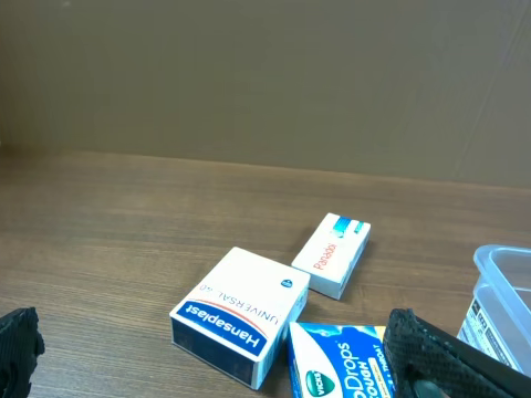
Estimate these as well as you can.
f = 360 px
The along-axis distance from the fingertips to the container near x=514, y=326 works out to 0.07m.
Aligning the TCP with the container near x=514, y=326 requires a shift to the right.
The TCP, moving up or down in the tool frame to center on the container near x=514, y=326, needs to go 0.07m down.
